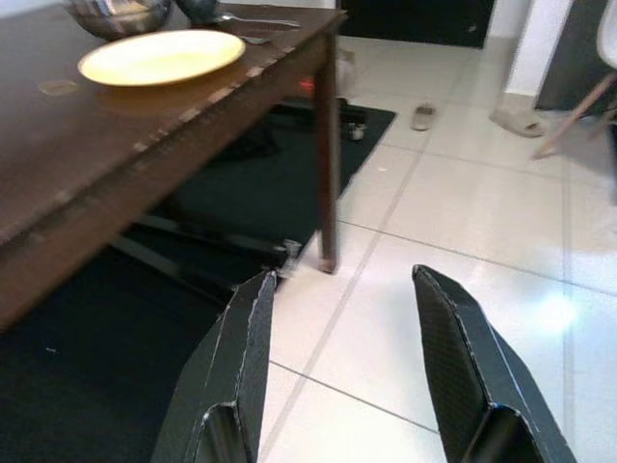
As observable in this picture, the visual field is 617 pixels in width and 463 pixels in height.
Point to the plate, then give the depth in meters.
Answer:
(161, 57), 0.547 meters

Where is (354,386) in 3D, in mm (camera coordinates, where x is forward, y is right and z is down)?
(871, 96, 352)

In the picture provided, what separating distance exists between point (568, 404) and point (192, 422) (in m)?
0.99

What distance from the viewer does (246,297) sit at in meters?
0.09

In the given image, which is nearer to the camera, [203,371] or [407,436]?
[203,371]

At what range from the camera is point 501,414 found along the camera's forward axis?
6.7 cm

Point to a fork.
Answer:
[255,21]

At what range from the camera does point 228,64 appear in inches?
20.33

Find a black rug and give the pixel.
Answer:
[242, 203]

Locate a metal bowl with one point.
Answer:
(117, 13)

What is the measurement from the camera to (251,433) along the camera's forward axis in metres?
0.08

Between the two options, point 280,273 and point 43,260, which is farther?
point 280,273

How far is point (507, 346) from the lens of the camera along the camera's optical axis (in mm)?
77

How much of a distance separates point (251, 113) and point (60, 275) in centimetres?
30.1

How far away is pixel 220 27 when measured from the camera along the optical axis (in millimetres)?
662

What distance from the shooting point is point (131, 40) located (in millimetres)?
578

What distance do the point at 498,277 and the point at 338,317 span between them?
463 millimetres

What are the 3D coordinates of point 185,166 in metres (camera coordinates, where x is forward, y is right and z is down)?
(0.436, -0.140, -0.069)

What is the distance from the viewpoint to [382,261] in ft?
3.82

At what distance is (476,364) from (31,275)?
1.123ft

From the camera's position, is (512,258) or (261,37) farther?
(512,258)
